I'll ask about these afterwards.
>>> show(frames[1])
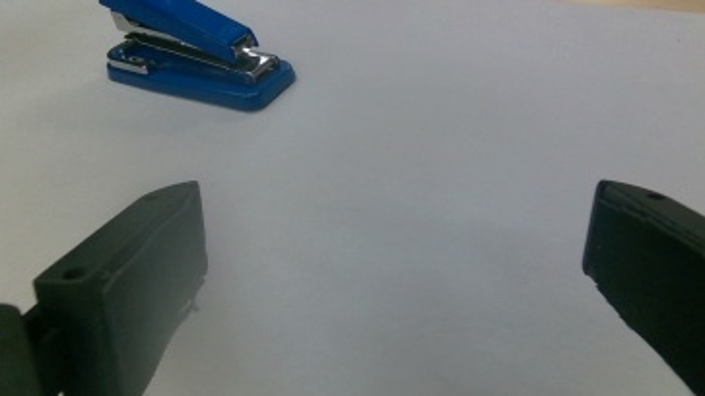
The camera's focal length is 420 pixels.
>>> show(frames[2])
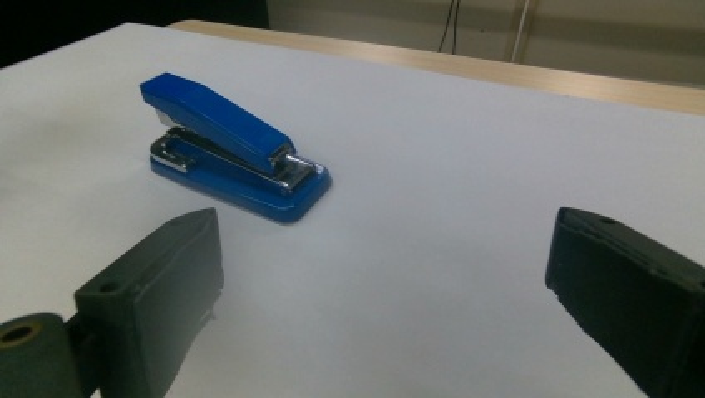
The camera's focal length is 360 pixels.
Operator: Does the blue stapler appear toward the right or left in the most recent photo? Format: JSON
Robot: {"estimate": "left"}
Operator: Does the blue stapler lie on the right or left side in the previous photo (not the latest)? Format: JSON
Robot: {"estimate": "left"}
